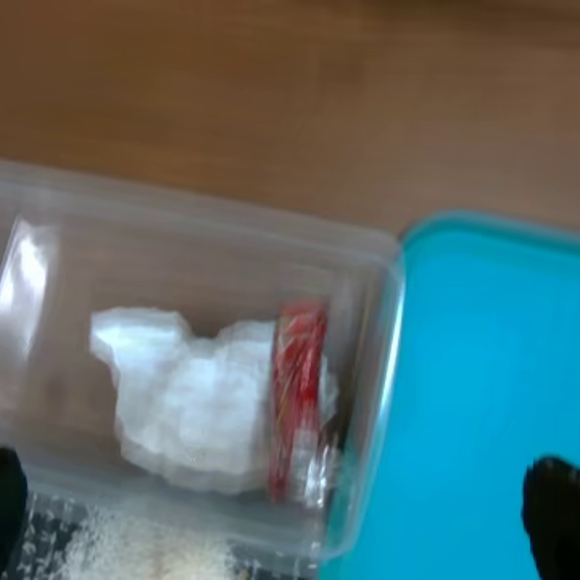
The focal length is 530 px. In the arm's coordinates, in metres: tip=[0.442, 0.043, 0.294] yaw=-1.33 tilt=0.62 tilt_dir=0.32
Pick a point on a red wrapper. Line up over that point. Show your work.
Red wrapper: pixel (302, 316)
Going straight down, the gripper lands at: (297, 403)
Gap right in the picture ≈ 0.002 m
Gap up in the picture ≈ 0.060 m
Picture right, in the arm's axes = (cos(yaw), sin(yaw)) = (cos(-1.33), sin(-1.33)) = (0.238, -0.971)
Picture up, in the arm's axes = (-sin(yaw), cos(yaw)) = (0.971, 0.238)
Move = gap right × picture right + gap up × picture up = 0.002 × (0.238, -0.971) + 0.060 × (0.971, 0.238) = (0.059, 0.012) m
New position = tip + move = (0.442, 0.043) + (0.059, 0.012) = (0.501, 0.055) m
Length of the move = √(0.059² + 0.012²) = 0.060 m
Lined up before the move (within 0.02 m)? 0.060 ≥ 0.02, so no
